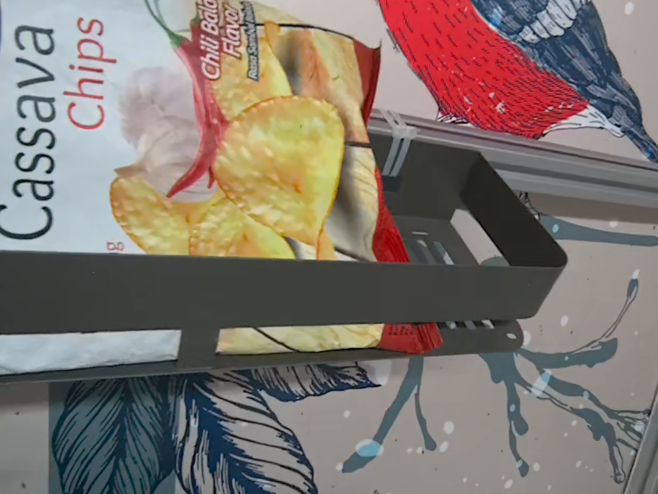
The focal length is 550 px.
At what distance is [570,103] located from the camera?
1.556ft

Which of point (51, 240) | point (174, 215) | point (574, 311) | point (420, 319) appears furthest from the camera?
point (574, 311)

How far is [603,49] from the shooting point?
47.0 cm

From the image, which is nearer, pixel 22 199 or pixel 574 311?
pixel 22 199

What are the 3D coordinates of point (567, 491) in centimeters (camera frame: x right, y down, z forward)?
(29.2, 27.9, 62.5)

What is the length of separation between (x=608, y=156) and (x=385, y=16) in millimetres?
224

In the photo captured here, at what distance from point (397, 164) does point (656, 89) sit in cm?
31.6

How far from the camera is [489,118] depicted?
0.451 metres

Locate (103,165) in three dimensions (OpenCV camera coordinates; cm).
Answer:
(-9.0, -3.0, 23.9)

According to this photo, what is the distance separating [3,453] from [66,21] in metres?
0.280

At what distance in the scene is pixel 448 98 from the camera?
43.3cm

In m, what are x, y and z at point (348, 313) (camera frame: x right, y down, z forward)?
(0.011, 0.029, 0.255)

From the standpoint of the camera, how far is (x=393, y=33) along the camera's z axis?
40.5cm

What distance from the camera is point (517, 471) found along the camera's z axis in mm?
585

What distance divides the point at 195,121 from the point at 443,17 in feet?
0.792

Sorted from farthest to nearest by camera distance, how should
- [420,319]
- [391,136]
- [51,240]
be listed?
1. [391,136]
2. [420,319]
3. [51,240]

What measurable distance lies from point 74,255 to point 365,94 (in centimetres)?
17.0

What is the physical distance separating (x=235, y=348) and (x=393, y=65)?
25.1 centimetres

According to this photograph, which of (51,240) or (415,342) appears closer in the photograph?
(51,240)

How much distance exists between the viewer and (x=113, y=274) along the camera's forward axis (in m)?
0.205

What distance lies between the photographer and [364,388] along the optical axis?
48.2 cm

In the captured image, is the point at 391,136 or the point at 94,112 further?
the point at 391,136

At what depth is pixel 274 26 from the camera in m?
0.272
